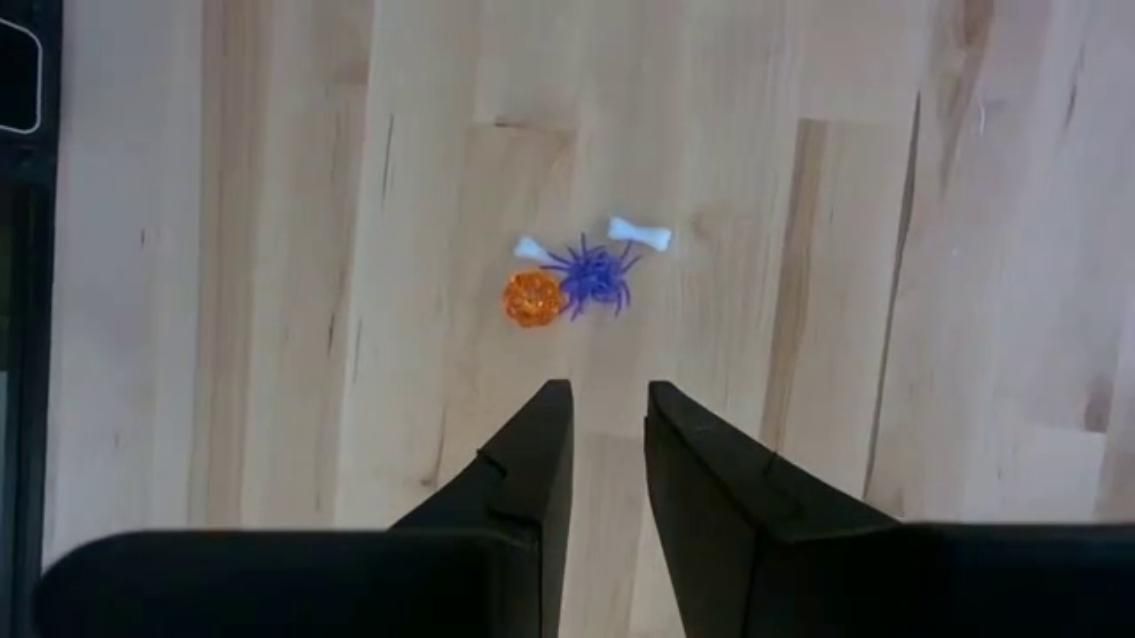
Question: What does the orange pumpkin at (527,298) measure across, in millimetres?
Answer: 24 mm

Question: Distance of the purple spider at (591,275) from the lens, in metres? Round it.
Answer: 0.23 m

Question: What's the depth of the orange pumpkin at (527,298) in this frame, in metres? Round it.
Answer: 0.23 m

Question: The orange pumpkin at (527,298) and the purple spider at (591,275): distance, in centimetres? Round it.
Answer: 3 cm

